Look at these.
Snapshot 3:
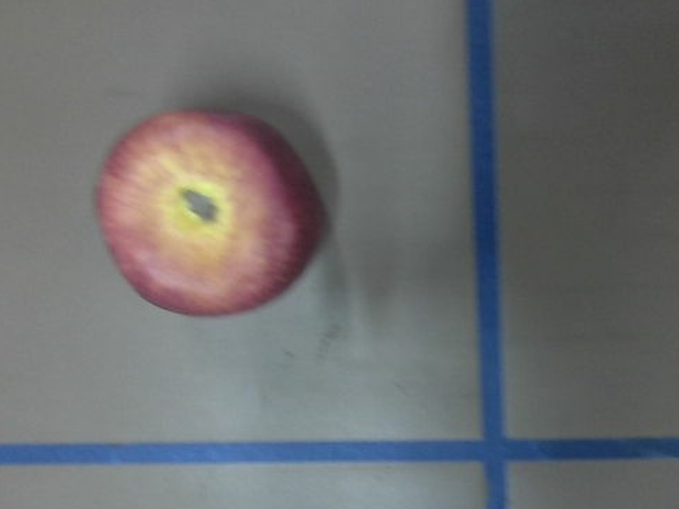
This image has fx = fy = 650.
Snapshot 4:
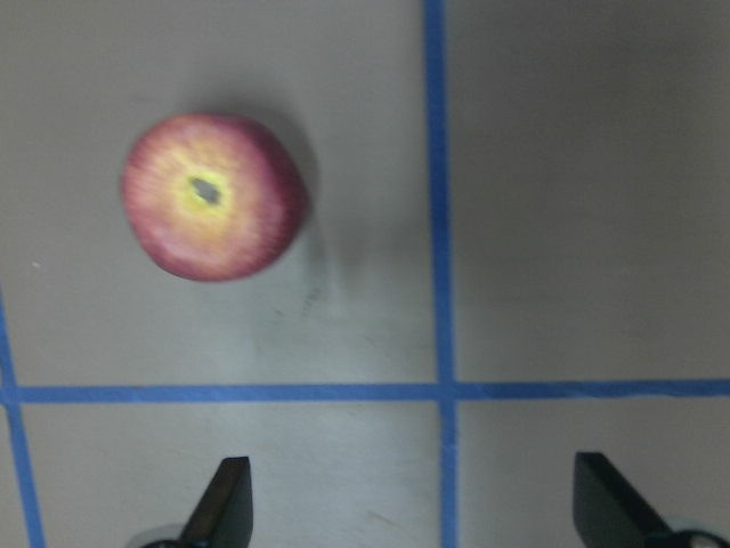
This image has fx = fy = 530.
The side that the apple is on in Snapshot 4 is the left.
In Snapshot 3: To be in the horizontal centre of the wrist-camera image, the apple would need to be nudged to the right.
